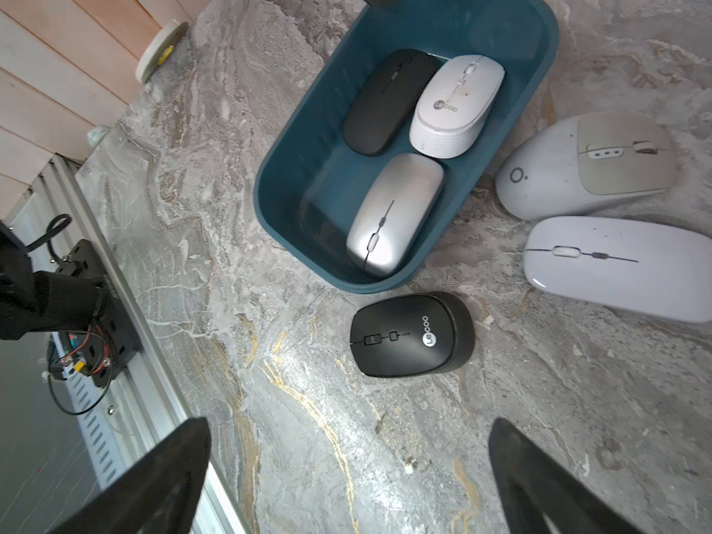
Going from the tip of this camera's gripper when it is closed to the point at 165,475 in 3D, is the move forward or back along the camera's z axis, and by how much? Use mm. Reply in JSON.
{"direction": "back", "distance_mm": 31}

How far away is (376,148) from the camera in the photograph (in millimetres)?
290

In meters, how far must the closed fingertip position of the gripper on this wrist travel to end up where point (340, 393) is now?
0.18

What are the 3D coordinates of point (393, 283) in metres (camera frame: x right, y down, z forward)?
(0.025, 0.011, 0.206)

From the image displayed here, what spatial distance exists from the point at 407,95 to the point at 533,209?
15.0 centimetres

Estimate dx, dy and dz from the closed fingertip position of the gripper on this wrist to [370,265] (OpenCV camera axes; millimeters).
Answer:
(14, -51, 164)

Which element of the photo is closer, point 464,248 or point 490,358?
point 490,358

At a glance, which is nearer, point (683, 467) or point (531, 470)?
point (531, 470)

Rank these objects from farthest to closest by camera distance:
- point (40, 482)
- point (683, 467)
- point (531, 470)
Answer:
1. point (40, 482)
2. point (683, 467)
3. point (531, 470)

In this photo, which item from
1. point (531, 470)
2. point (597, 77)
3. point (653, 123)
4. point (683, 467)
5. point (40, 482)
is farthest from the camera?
point (40, 482)

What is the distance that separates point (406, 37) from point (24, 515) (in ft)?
2.16

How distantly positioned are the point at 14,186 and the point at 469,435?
0.78m

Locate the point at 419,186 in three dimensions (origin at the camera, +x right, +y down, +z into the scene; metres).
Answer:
(0.054, -0.065, 0.259)

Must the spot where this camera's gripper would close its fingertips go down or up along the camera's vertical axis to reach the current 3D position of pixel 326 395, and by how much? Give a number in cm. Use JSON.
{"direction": "down", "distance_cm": 5.8}

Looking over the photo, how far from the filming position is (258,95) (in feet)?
1.25

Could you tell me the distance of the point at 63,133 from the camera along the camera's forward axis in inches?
20.15

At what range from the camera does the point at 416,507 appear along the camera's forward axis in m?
0.23

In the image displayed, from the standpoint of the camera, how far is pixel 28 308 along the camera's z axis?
0.29 m

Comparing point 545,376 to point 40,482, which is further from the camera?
point 40,482

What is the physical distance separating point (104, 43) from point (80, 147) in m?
0.18

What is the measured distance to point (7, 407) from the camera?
0.40 m

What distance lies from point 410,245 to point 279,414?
188mm

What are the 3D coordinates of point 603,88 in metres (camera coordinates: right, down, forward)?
(0.206, -0.138, 0.251)

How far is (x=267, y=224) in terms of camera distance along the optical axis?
0.24m

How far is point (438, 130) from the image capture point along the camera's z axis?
25.4 cm

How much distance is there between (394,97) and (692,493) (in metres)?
0.34

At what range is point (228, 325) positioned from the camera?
0.32 metres
